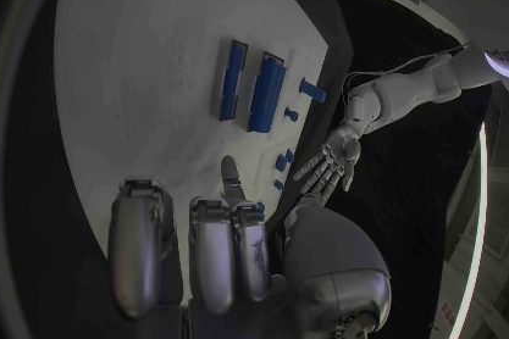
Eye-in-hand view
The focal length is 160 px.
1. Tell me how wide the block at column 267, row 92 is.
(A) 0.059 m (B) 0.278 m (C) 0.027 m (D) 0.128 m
(C) 0.027 m
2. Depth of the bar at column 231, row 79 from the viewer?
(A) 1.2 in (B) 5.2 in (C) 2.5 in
(B) 5.2 in
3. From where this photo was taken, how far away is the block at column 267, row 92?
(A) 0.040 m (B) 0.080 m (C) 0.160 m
(C) 0.160 m
